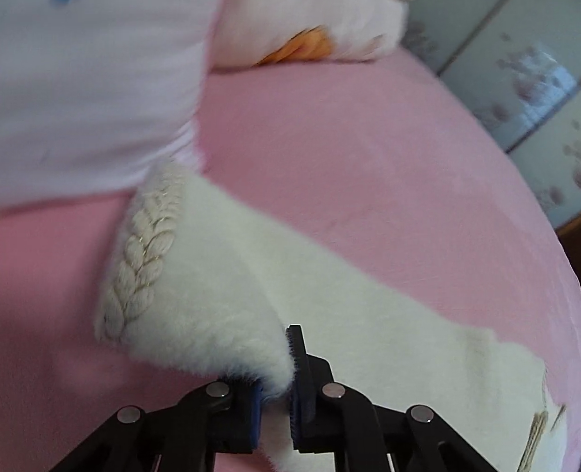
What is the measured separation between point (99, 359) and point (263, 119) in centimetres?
26.4

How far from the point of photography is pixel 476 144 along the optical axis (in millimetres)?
766

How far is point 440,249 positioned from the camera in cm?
31.7

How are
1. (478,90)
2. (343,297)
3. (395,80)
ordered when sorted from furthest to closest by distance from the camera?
(478,90), (395,80), (343,297)

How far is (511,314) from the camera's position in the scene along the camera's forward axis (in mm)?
347

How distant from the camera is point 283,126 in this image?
0.29 meters

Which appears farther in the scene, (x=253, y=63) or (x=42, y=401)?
(x=253, y=63)

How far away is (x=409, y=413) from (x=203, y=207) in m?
0.14

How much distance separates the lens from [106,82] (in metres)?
0.12

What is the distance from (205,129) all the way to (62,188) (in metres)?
0.14

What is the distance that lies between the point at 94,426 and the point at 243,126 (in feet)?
0.89

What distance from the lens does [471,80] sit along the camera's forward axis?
56.13 inches

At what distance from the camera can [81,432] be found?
0.09m

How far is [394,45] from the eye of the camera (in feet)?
1.94

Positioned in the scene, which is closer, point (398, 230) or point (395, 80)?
point (398, 230)

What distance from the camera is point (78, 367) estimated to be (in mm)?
108

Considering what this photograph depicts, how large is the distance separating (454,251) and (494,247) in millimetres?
175

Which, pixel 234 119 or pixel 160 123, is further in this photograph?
pixel 234 119

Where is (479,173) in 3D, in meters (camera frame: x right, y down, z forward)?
(0.470, -0.165, 0.592)

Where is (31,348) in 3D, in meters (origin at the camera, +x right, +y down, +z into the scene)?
(-0.139, 0.057, 0.099)

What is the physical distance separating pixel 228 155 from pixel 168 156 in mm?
60

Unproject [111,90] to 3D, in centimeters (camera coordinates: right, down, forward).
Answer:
(-9.5, -8.3, 12.0)

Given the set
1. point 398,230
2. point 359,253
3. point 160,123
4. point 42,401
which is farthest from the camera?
point 398,230
